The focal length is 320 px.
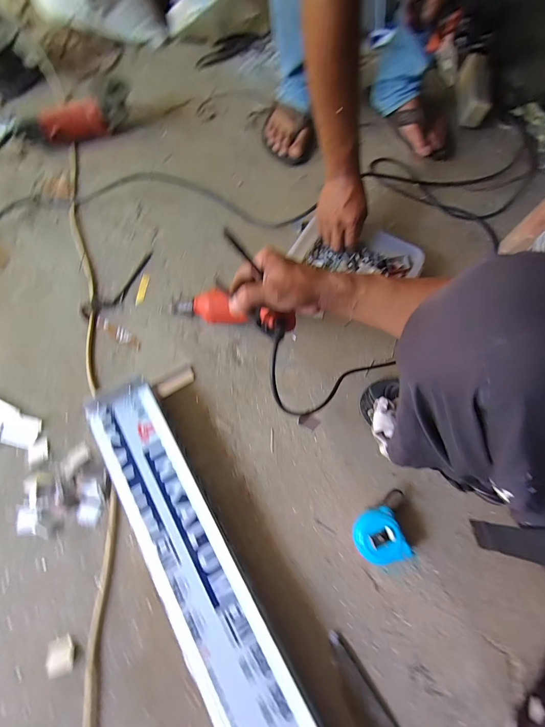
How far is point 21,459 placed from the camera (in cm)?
51.4

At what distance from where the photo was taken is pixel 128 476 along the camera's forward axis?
0.461m

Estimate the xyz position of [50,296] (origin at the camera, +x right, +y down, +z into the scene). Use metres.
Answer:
(-0.440, -0.133, 0.638)

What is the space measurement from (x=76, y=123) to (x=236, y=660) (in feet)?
3.333

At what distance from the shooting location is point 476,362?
0.579 ft

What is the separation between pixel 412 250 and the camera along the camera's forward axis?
60.9cm

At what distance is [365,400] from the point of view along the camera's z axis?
0.528 meters

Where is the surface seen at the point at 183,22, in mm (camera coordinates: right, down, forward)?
(-237, -910, 859)

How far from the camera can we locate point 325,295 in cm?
39.0

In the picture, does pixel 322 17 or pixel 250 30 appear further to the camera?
pixel 250 30

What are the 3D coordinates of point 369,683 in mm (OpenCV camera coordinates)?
(126, 415, 417)

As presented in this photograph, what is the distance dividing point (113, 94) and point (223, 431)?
773 mm

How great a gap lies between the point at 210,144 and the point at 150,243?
1.056 feet

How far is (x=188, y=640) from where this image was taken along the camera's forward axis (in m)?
0.397

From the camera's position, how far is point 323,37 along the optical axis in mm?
433

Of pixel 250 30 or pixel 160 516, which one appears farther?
pixel 250 30

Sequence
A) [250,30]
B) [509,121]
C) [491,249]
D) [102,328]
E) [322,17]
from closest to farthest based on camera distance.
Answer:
[322,17], [102,328], [491,249], [509,121], [250,30]

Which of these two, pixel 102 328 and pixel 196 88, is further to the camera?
pixel 196 88

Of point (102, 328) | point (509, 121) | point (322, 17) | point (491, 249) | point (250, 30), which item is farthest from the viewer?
point (250, 30)

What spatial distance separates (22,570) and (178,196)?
723 millimetres

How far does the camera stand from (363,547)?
0.452 meters

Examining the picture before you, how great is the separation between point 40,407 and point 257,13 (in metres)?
1.132

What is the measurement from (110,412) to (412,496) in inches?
18.93
